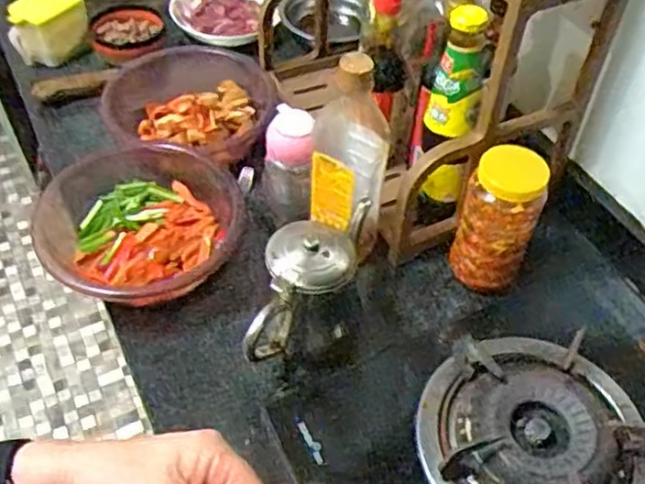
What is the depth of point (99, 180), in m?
0.758
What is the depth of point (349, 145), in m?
0.706
